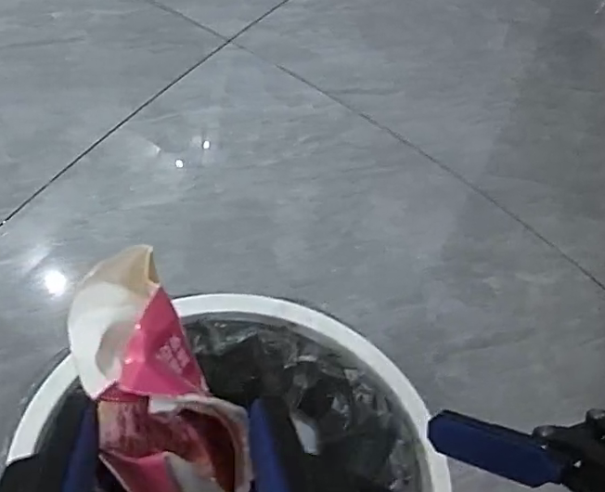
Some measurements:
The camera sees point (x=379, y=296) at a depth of 68.2 centimeters.
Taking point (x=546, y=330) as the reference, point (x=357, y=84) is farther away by 16.8 centimeters.
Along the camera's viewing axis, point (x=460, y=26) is 109.6 centimeters out.
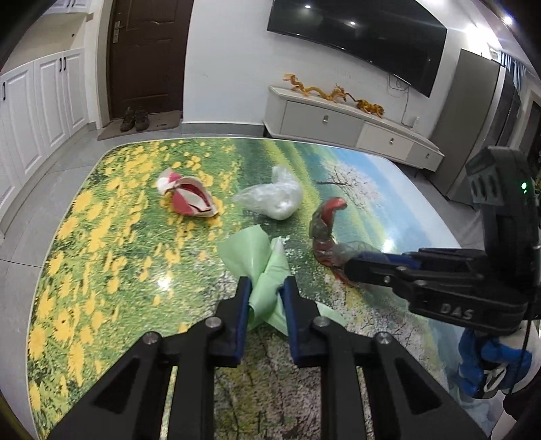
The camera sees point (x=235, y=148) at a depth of 30.1 centimeters.
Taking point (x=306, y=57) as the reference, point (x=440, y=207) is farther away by 34.0 centimeters.
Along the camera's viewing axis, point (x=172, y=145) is 28.4 centimeters out.
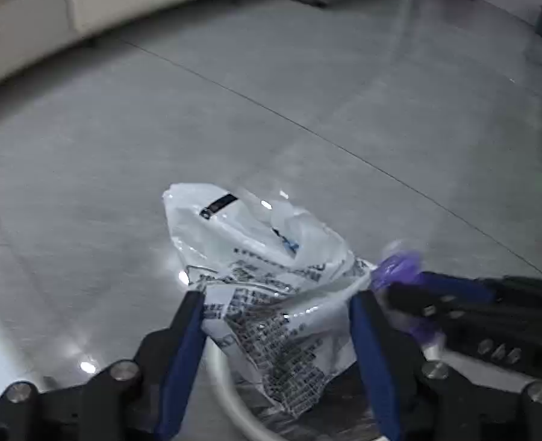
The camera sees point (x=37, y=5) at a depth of 89.1 centimeters.
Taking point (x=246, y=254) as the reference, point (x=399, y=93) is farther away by 110.9 centimeters.
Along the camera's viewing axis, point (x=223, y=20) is 151.9 centimeters out.
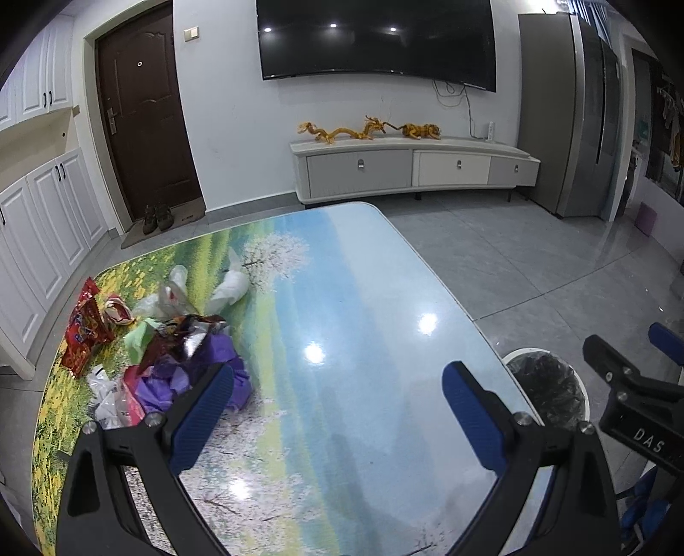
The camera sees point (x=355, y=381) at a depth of 20.6 centimeters.
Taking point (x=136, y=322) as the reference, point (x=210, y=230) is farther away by 119.6 centimeters.
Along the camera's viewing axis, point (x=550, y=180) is 139.4 centimeters out.
